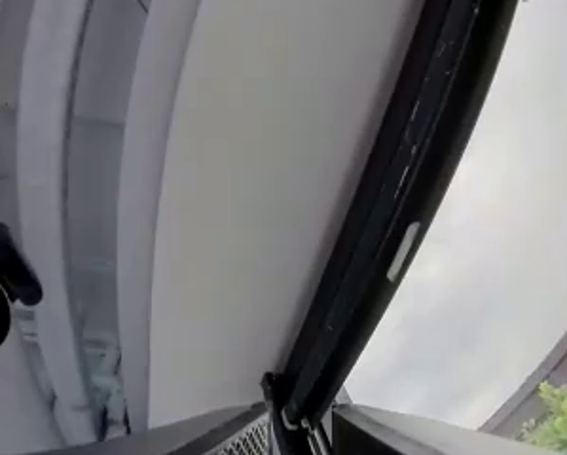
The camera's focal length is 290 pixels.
For this image, determine the depth of the spot at 340,332. Round it.
about 15 inches
Would the spot at 245,226 be more than 20 inches from the camera in this shot? Yes or no?
no
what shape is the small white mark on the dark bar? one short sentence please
it's a short, narrow strip, longer than it is wide.
Tell me whether the spot at 399,44 is closer to the camera than the spot at 334,253. Yes or no?
yes
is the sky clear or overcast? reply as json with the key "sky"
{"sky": "overcast"}
i need the depth for the thin black bar @ 395,213
Round it.
about 12 inches
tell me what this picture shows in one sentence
a tilted view past a wide pale panel and a long black bar, with pale ribbed shapes on the left, grey sky and a bit of greenery on the right, and what look like gripper parts along the bottom.
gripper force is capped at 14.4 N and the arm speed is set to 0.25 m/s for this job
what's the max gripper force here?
14.4 N
